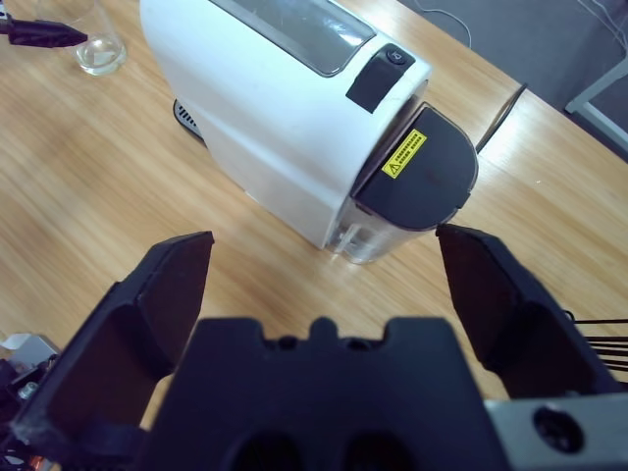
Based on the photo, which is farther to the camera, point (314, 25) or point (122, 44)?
point (122, 44)

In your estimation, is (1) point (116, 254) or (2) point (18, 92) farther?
(2) point (18, 92)

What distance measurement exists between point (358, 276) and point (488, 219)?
0.663 ft

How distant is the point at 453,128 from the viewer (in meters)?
0.230

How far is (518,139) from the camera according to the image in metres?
0.439

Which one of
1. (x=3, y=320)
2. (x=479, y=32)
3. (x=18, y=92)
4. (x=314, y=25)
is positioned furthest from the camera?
(x=479, y=32)

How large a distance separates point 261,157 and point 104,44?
0.325 m

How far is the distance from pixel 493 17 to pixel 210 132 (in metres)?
2.011

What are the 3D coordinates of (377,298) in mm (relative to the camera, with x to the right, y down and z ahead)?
(69, 62, 363)

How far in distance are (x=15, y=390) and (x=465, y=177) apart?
44.8cm

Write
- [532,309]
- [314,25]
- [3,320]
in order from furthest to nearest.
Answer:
[3,320] → [314,25] → [532,309]

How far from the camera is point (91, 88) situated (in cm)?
39.1

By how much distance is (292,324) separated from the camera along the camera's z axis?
0.346 metres

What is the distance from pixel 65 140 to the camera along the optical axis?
36.9 cm

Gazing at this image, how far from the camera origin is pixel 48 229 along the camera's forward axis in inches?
13.46

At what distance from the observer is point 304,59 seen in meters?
0.171

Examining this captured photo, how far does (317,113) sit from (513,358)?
158 mm

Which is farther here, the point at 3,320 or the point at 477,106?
the point at 477,106

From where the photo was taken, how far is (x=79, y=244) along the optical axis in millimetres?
341

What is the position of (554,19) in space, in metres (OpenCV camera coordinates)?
(1.348, -1.335, 1.614)

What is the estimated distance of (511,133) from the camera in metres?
0.440

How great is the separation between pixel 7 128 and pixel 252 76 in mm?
417

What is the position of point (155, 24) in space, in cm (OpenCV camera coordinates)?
(-11.4, -15.4, 19.5)
